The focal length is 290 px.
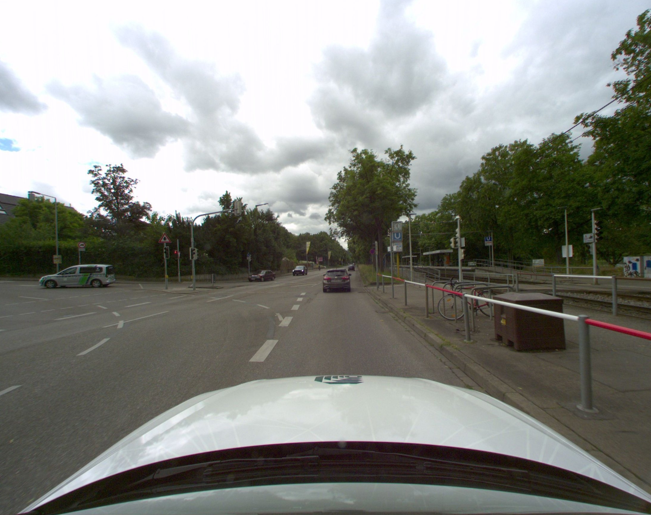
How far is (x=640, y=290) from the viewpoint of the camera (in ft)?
39.7

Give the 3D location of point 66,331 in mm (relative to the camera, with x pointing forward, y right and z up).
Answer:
(8183, -7132, -2016)

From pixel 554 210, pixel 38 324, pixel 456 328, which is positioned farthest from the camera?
pixel 554 210

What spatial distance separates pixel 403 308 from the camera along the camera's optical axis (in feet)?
31.8

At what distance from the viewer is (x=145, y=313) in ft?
36.4

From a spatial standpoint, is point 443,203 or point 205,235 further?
point 443,203

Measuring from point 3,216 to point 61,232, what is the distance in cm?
971

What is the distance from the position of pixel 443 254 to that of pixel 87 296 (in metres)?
48.4

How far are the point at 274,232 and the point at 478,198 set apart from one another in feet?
105

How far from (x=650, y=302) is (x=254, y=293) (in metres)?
18.7

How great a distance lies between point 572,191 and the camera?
22.0 metres

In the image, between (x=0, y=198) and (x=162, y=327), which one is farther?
(x=0, y=198)

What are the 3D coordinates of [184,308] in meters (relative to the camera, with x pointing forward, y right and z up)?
(12.39, -5.93, -2.11)

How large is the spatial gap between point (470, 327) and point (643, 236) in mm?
22610

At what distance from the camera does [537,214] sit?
986 inches

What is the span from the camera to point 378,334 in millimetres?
6637

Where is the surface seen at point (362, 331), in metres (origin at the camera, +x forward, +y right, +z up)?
(6.82, 0.89, -1.75)

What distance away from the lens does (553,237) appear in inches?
1051

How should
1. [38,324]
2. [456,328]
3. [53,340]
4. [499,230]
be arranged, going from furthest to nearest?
[499,230], [38,324], [53,340], [456,328]

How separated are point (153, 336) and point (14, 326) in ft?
20.2

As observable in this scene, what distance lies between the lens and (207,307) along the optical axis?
1223 cm

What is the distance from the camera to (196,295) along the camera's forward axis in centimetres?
1891

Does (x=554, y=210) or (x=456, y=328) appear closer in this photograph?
(x=456, y=328)
